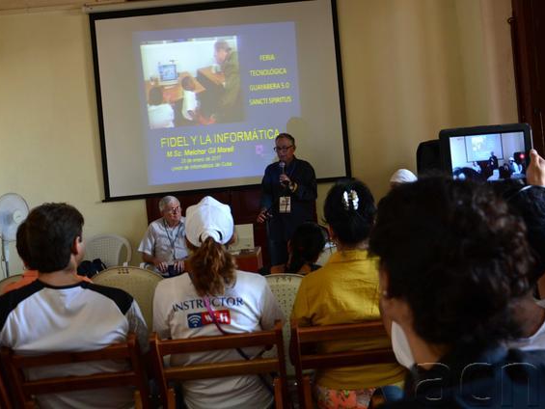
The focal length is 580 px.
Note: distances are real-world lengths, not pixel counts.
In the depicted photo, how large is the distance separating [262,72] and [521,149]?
303cm

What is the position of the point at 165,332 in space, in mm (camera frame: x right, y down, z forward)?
(-368, 439, 1990)

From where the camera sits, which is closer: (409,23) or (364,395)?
(364,395)

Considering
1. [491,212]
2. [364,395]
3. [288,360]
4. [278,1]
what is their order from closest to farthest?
1. [491,212]
2. [364,395]
3. [288,360]
4. [278,1]

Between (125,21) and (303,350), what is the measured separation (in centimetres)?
478

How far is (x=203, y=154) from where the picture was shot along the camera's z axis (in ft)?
19.0

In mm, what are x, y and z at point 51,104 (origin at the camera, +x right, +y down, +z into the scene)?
(-2248, -1016, 5882)

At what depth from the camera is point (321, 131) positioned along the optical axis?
5.81m

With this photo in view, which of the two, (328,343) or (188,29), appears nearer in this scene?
(328,343)

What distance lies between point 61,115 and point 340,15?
299 cm

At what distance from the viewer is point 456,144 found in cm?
343

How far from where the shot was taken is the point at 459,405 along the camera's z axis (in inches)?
28.2

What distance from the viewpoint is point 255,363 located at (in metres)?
1.75

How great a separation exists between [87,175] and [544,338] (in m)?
5.39

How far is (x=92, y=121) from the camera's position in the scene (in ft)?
19.3

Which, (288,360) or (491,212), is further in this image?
(288,360)

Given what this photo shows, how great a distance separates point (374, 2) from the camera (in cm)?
579

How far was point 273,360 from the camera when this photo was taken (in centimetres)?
175

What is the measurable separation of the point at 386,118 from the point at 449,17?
1158mm

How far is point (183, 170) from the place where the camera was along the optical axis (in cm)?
580

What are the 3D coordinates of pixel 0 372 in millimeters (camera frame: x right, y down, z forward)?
(-842, 521, 1788)

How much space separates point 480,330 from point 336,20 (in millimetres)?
5395

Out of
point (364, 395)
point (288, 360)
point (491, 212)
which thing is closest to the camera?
point (491, 212)
